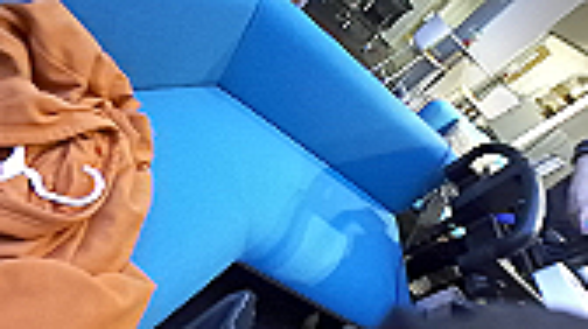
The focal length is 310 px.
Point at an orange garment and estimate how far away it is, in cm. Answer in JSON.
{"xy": [75, 285], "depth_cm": 36.7}
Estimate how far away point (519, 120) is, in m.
3.92
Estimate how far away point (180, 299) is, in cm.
58.9
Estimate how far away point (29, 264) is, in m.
0.35
